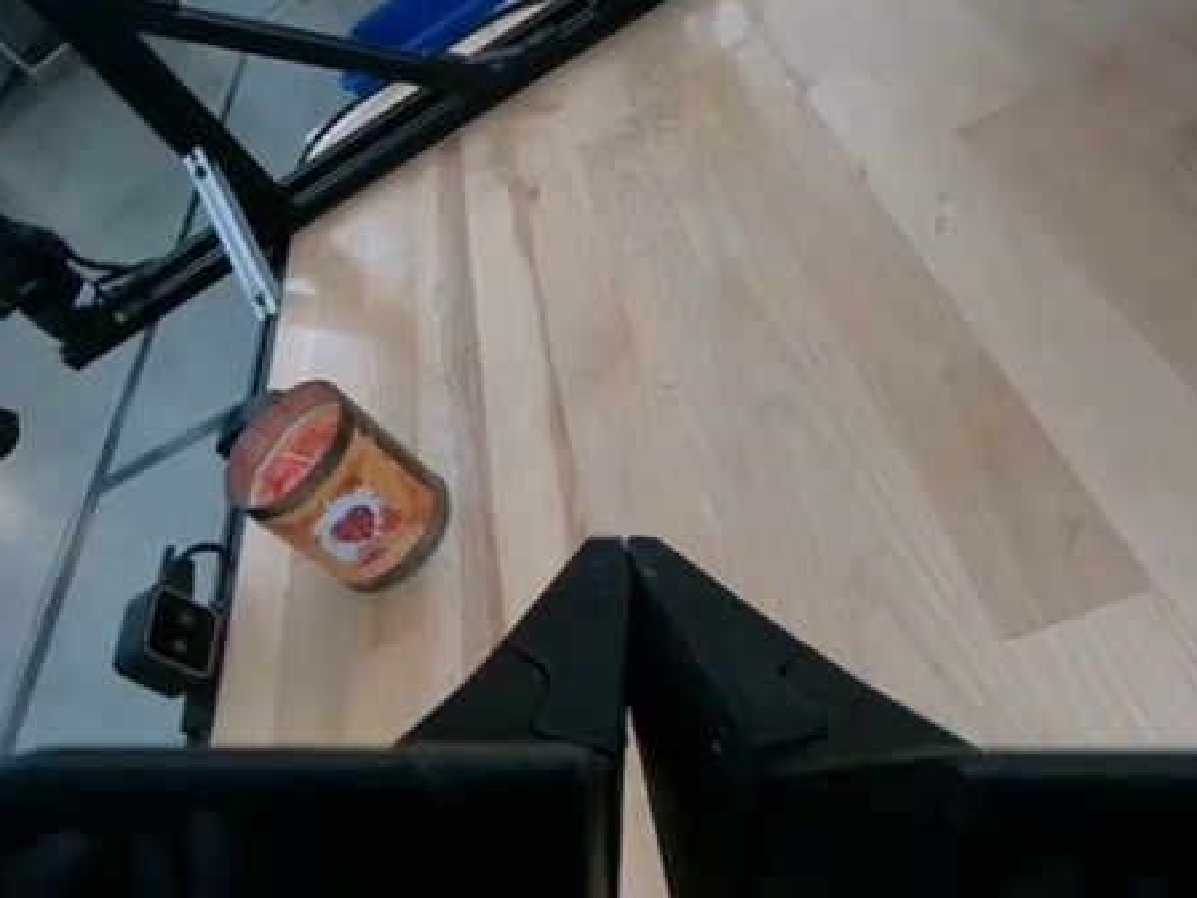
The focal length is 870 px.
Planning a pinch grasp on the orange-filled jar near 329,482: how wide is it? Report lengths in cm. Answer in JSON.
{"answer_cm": 7.0}
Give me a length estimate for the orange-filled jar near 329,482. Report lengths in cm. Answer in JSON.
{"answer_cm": 11.3}
